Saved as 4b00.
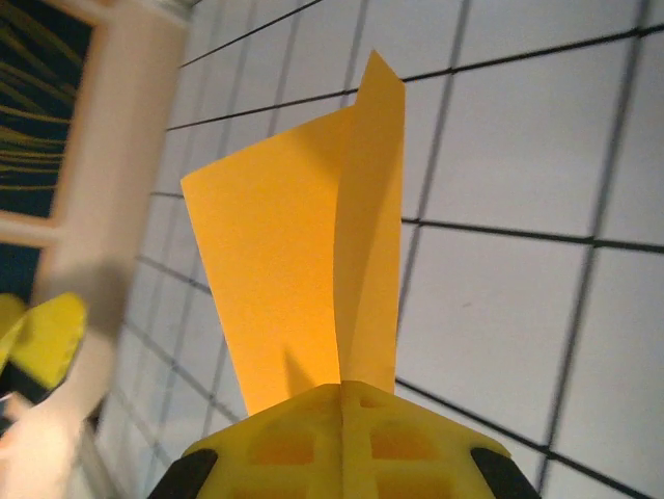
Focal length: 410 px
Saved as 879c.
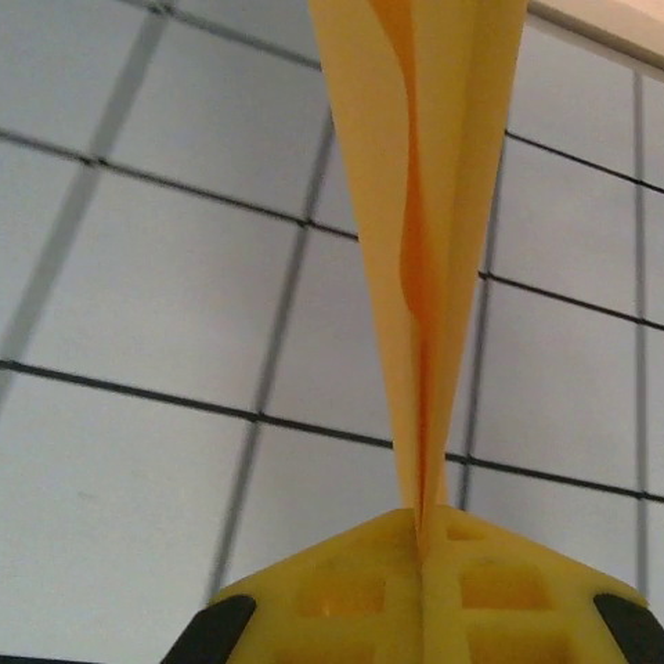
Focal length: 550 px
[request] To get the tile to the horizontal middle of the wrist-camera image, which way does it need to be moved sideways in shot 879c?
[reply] Right.
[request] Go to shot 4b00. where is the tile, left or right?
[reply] Right.
